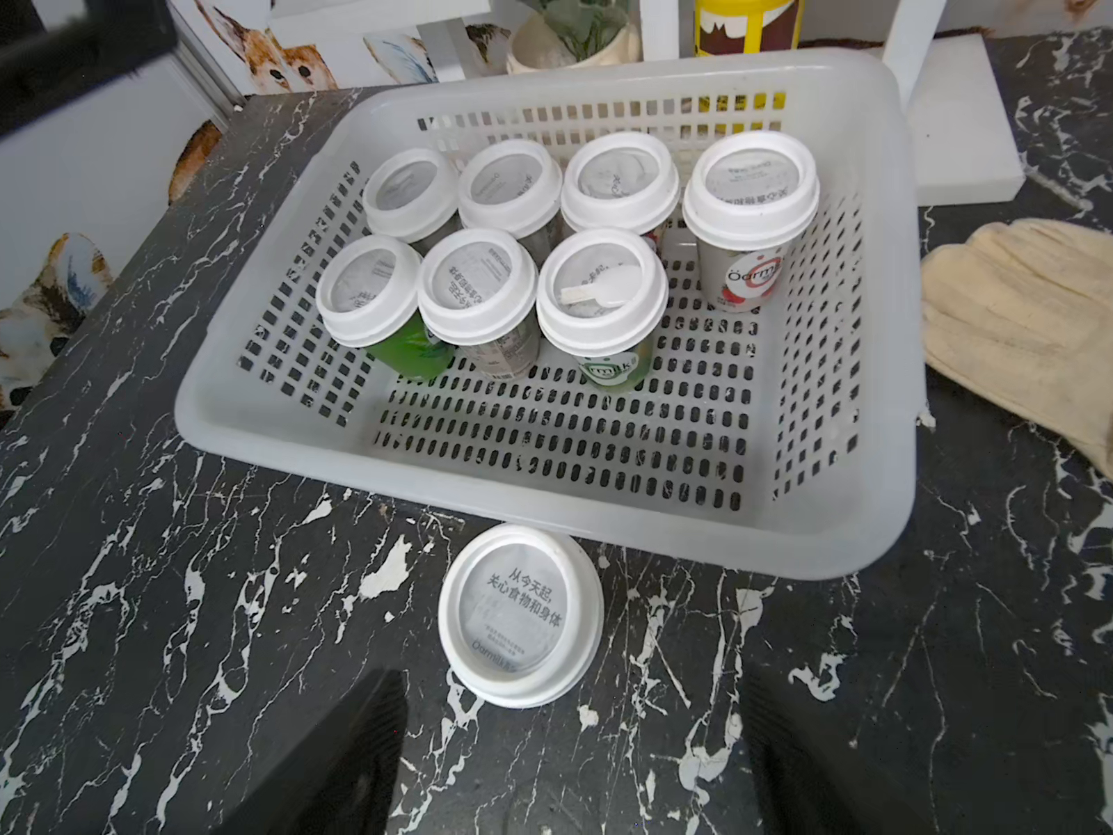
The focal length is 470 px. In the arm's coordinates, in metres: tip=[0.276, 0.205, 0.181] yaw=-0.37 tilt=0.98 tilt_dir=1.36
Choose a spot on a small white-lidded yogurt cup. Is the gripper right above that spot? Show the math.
Small white-lidded yogurt cup: pixel (521, 593)
Where the gripper would land: (648, 693)
Error right in the picture ≈ -0.047 m
Error up in the picture ≈ 0.036 m
Picture right, in the arm's axes = (cos(yaw), sin(yaw)) = (cos(-0.37), sin(-0.37)) = (0.932, -0.362)
Picture up, in the arm's axes = (-sin(yaw), cos(yaw)) = (0.362, 0.932)
Move = error right × picture right + error up × picture up = -0.047 × (0.932, -0.362) + 0.036 × (0.362, 0.932) = (-0.031, 0.051) m
Target = tip + move = (0.276, 0.205) + (-0.031, 0.051) = (0.245, 0.256) m
Distance to move = √((-0.031)² + 0.051²) = 0.060 m
Lined up (within 0.02 m)? 0.060 ≥ 0.02, so no
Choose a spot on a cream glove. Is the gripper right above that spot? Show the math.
Cream glove: pixel (1096, 335)
Where the gripper would land: (648, 693)
Error right in the picture ≈ 0.256 m
Error up in the picture ≈ 0.163 m
Picture right, in the arm's axes = (cos(yaw), sin(yaw)) = (cos(-0.37), sin(-0.37)) = (0.932, -0.362)
Picture up, in the arm's axes = (-sin(yaw), cos(yaw)) = (0.362, 0.932)
Move = error right × picture right + error up × picture up = 0.256 × (0.932, -0.362) + 0.163 × (0.362, 0.932) = (0.298, 0.059) m
Target = tip + move = (0.276, 0.205) + (0.298, 0.059) = (0.574, 0.264) m
Distance to move = √(0.298² + 0.059²) = 0.304 m
Lined up (within 0.02 m)? 0.304 ≥ 0.02, so no
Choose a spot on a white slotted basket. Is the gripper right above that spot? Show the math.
White slotted basket: pixel (743, 465)
Where the gripper would land: (648, 693)
Error right in the picture ≈ 0.064 m
Error up in the picture ≈ 0.109 m
Picture right, in the arm's axes = (cos(yaw), sin(yaw)) = (cos(-0.37), sin(-0.37)) = (0.932, -0.362)
Picture up, in the arm's axes = (-sin(yaw), cos(yaw)) = (0.362, 0.932)
Move = error right × picture right + error up × picture up = 0.064 × (0.932, -0.362) + 0.109 × (0.362, 0.932) = (0.099, 0.078) m
Target = tip + move = (0.276, 0.205) + (0.099, 0.078) = (0.375, 0.283) m
Distance to move = √(0.099² + 0.078²) = 0.126 m
Lined up (within 0.02 m)? 0.126 ≥ 0.02, so no
